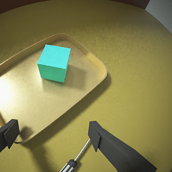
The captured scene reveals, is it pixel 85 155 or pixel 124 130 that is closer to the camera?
pixel 85 155

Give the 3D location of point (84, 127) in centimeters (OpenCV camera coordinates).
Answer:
(-0.2, 6.7, 15.7)

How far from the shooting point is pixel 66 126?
0.150 meters

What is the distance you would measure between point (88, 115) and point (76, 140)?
0.155ft

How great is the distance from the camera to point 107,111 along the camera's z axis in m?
0.180

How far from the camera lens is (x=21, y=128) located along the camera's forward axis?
0.126 metres

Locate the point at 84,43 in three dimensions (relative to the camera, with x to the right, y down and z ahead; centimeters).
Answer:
(-0.1, -10.4, 24.0)

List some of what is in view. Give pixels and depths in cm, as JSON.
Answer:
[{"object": "cube", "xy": [54, 63], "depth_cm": 14.0}, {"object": "screwdriver", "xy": [69, 167], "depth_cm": 11.2}, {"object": "tray", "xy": [37, 93], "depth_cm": 15.6}]

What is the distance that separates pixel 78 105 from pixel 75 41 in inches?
5.39

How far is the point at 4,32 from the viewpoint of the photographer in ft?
0.661

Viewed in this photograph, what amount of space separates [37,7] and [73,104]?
0.409 metres

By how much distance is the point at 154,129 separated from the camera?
19.3 centimetres

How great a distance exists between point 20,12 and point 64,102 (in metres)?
0.382

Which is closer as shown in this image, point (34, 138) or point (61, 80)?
point (34, 138)

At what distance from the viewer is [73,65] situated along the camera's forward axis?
7.85 inches

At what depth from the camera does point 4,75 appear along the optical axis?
151 mm

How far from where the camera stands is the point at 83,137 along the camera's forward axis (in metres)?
0.149
